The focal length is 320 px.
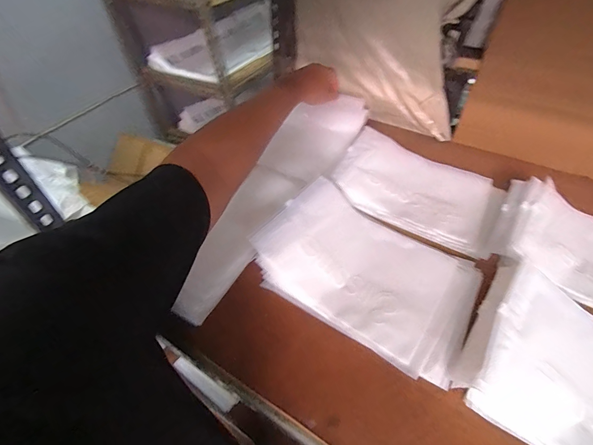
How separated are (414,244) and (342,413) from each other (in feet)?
0.84

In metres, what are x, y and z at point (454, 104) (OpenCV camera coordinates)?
(0.309, -0.229, 0.623)

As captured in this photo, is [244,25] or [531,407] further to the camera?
[244,25]

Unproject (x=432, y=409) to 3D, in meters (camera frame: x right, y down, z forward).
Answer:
(0.141, 0.194, 0.330)

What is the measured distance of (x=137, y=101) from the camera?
1.58 meters

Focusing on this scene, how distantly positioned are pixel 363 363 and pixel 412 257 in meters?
0.17

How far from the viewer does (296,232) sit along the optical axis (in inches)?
17.37

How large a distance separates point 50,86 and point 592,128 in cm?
163.2

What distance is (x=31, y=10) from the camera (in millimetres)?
934

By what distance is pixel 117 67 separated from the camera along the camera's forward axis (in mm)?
1361

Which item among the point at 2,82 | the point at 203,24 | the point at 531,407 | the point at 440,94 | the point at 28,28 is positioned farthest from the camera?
the point at 203,24

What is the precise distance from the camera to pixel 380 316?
39.7cm

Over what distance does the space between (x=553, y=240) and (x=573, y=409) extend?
0.23 metres

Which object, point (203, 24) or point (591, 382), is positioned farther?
point (203, 24)

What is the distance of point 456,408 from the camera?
0.33 metres

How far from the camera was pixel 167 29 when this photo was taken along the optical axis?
1.43m

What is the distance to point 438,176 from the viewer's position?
22.25 inches

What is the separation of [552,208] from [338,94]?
0.42 meters

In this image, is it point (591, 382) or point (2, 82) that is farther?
point (2, 82)

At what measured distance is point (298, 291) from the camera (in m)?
0.41

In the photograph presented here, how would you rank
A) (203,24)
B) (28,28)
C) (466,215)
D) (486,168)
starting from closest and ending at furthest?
(466,215) → (486,168) → (28,28) → (203,24)

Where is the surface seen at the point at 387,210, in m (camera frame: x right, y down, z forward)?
(0.148, -0.019, 0.518)

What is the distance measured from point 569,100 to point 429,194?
0.904 ft
